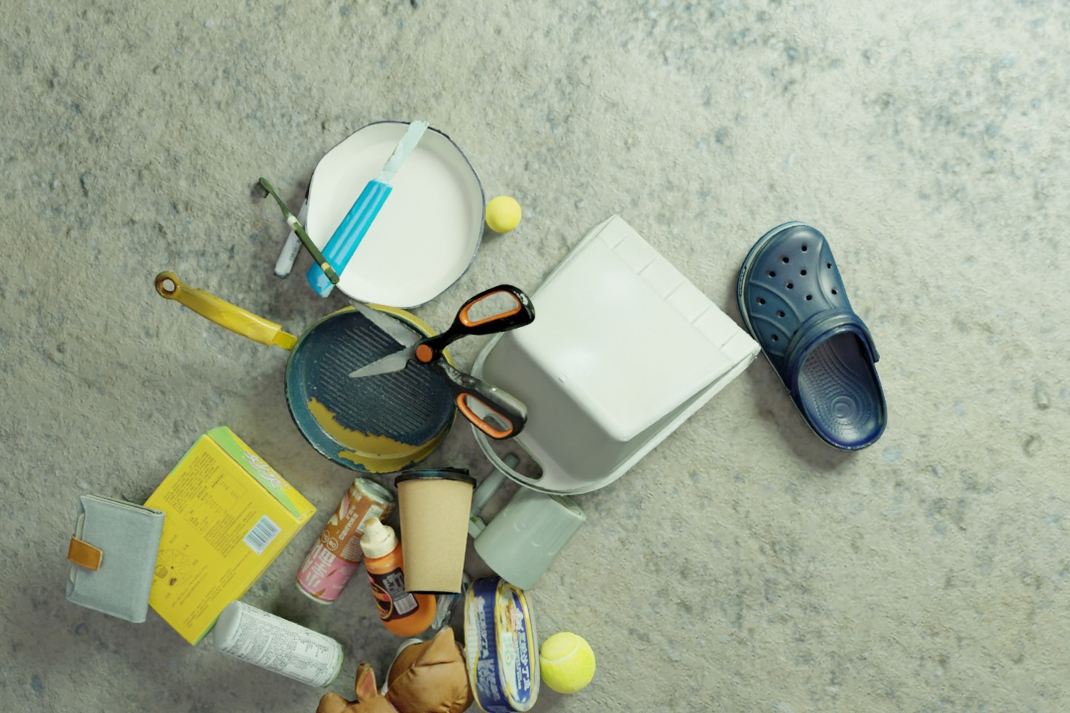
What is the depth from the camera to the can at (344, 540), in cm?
105.9
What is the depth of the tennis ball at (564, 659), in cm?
102.7
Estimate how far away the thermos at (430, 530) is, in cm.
100.4
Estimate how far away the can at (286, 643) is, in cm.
105.0
